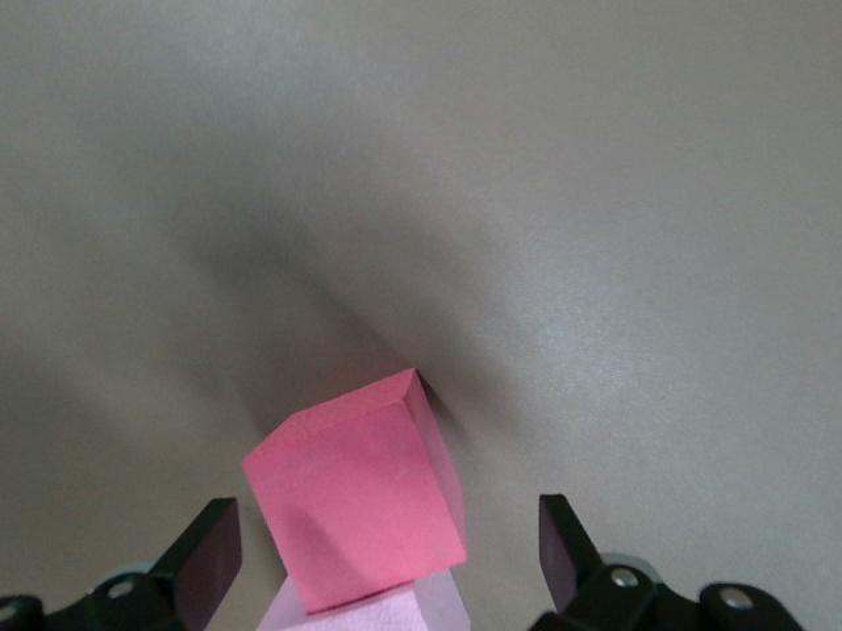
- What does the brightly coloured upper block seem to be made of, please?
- It seems to be made of foam or a similar soft, matte material.
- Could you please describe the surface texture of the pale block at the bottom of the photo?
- It has a slightly rough, finely grained texture.
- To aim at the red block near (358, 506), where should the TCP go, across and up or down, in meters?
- 0.010 m to the left, 0.001 m down
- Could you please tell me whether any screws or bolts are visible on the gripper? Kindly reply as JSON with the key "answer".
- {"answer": "yes"}
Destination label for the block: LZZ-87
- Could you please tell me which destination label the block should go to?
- LZZ-87
